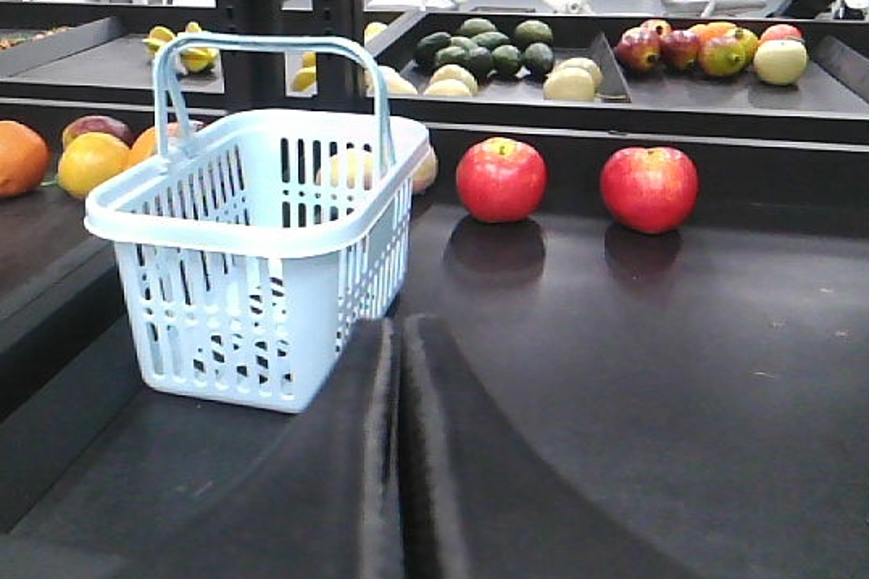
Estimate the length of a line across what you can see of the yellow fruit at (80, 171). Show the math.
Actual span: about 8.1 cm
Edges: (63, 189), (114, 138)
Span in the image = sqrt((114 - 63)^2 + (189 - 138)^2) = 72 px
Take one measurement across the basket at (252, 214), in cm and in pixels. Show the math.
Actual span: about 25.6 cm
Edges: (100, 185), (406, 245)
Span in the image = sqrt((406 - 100)^2 + (245 - 185)^2) = 312 px
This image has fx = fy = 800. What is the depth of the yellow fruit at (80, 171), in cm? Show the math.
Distance = focal length * actual span / span in the image = 800 * 8.1 / 72 = 90.0 cm
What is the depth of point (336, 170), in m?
0.778
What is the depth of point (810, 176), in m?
0.894
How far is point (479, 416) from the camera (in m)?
0.089
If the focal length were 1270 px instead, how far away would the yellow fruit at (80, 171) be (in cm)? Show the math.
Distance = focal length * actual span / span in the image = 1270 * 8.1 / 72 = 142.9 cm
